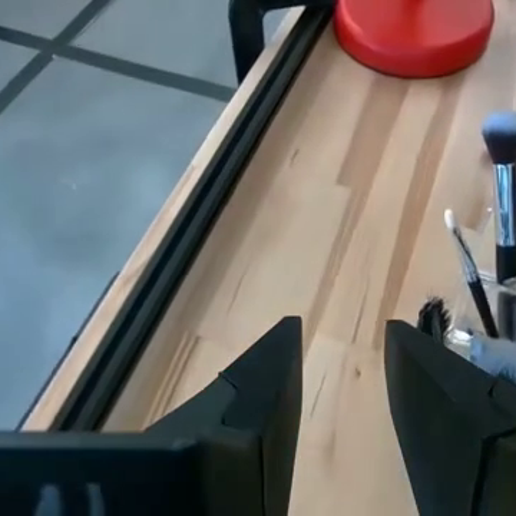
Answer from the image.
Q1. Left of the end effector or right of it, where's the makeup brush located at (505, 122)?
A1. Right

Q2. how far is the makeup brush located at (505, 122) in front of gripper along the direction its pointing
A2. 135 millimetres

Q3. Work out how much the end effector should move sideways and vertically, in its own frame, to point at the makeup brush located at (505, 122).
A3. 83 millimetres right; 43 millimetres up

